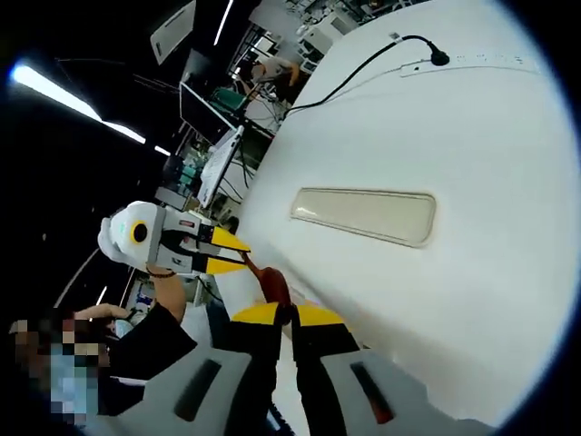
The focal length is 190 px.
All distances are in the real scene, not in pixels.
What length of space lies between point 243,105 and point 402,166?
173.7 centimetres

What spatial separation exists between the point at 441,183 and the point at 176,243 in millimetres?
325

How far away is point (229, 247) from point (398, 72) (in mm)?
415

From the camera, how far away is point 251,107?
1.736m

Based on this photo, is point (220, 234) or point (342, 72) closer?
point (220, 234)

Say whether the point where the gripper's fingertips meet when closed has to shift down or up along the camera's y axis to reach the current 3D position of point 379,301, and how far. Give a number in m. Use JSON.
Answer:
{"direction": "down", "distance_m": 0.025}

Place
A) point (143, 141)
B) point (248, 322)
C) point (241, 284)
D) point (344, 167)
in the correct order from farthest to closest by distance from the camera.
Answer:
point (143, 141), point (241, 284), point (344, 167), point (248, 322)

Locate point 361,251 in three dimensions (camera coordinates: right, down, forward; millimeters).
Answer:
(82, 36, 199)

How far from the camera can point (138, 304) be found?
363.3 centimetres

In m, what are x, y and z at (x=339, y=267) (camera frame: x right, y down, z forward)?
(0.060, 0.058, 0.216)

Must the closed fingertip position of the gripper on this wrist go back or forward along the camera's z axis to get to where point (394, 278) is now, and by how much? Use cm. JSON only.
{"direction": "forward", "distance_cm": 2.8}

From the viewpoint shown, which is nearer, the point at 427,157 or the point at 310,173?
the point at 427,157

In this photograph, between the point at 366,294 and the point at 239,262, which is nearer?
the point at 366,294

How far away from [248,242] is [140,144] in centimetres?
508.7

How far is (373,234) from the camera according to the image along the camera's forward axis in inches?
7.62

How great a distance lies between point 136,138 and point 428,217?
5.185 meters

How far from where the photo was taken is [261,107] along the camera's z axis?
5.745ft

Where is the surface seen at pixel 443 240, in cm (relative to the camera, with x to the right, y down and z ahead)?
(13.8, 1.9, 12.8)

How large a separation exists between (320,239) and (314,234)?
0.016 m

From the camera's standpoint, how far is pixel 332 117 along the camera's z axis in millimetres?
358

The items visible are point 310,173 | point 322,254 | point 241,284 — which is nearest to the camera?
point 322,254

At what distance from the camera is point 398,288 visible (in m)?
0.148

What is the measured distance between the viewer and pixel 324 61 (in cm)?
58.3

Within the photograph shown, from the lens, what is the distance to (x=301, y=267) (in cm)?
26.7

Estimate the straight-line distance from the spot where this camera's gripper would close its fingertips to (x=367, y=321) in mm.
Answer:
87

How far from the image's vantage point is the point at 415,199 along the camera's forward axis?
0.165 metres

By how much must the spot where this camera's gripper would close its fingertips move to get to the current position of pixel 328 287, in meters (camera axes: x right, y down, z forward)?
(0.037, 0.027, 0.088)
